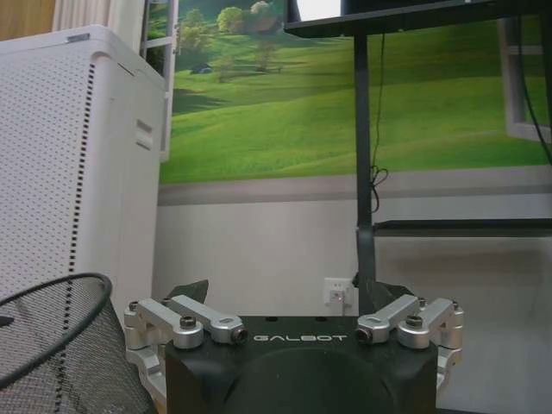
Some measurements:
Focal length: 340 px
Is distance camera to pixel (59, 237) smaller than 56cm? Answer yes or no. No
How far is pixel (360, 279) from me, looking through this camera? 80.8cm
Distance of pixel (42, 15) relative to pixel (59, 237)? 110.5cm
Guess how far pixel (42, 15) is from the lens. 133.2cm
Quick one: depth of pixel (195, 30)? 137.7cm
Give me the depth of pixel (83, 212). 76.4cm
